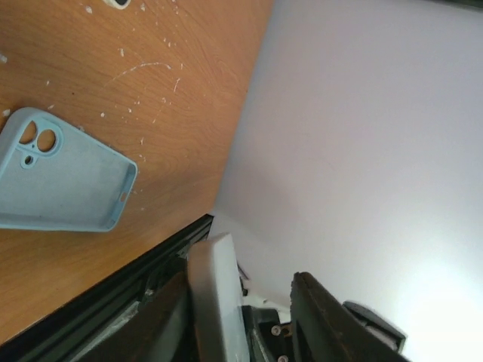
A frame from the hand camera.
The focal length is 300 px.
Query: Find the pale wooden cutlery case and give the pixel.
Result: I can't spot any pale wooden cutlery case.
